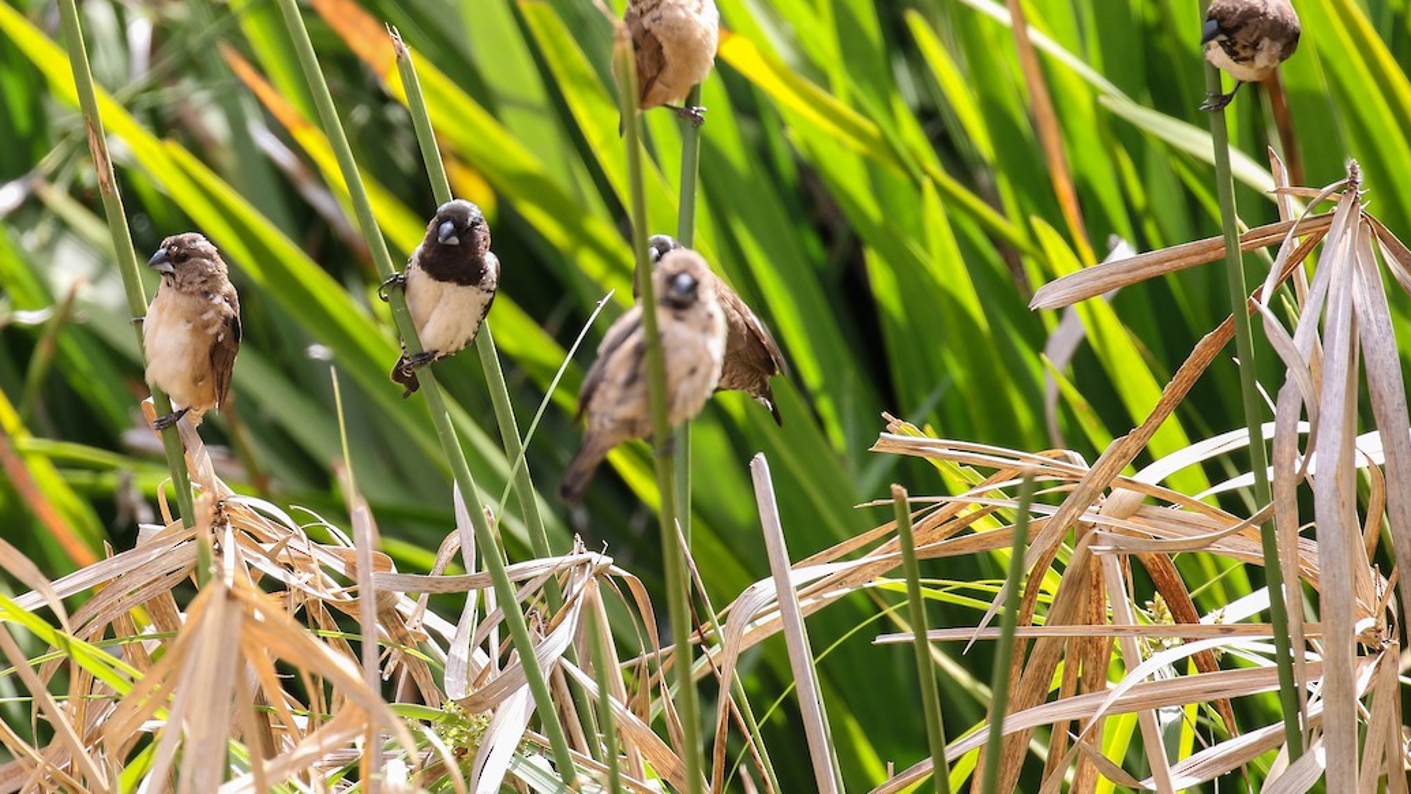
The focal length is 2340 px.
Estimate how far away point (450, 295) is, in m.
1.013
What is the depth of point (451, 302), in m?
1.014
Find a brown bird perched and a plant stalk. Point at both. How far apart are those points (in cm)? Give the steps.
Brown bird perched: pixel (631, 371), depth ≈ 83.7 cm
Plant stalk: pixel (664, 461), depth ≈ 78.7 cm
Difference across the image ≈ 3.1 cm
Depth difference = 83.7 - 78.7 = 5.0 cm
Distance = sqrt(difference across the image^2 + depth difference^2) = sqrt(3.1^2 + 5.0^2) = 5.9 cm
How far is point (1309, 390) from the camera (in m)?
1.039
